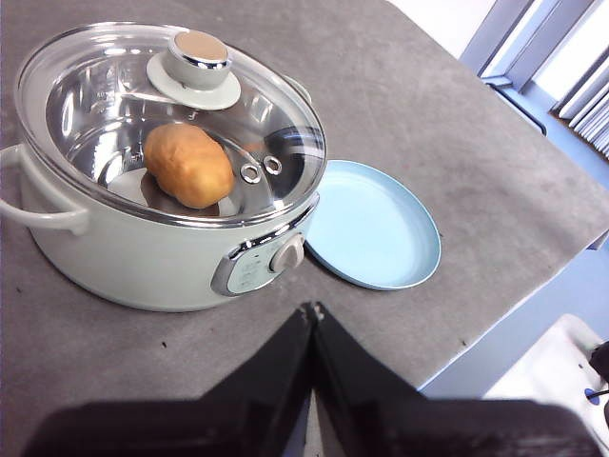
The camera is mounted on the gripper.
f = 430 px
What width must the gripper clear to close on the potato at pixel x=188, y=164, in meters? 0.063
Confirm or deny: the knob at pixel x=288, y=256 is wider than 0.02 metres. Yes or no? Yes
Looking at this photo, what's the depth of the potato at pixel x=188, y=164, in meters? 0.362
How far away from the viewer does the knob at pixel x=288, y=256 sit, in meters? 0.356
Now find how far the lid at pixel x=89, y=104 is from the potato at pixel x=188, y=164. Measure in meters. 0.105
